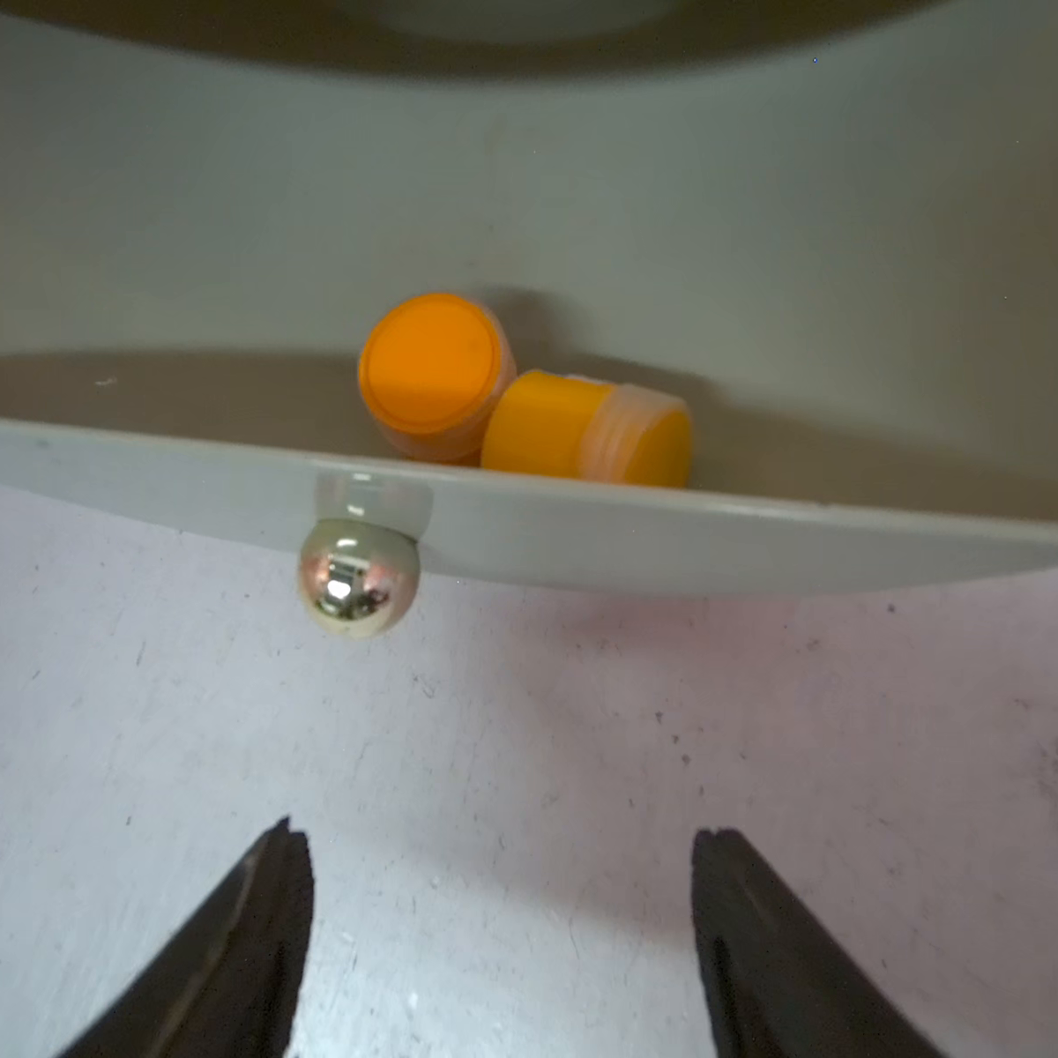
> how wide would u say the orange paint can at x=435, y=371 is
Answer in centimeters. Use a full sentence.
To fit around the orange paint can at x=435, y=371, the fingers should spread 3.0 cm.
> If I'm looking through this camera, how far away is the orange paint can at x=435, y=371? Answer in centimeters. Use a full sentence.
The orange paint can at x=435, y=371 lies at roughly 12.1 cm from the camera.
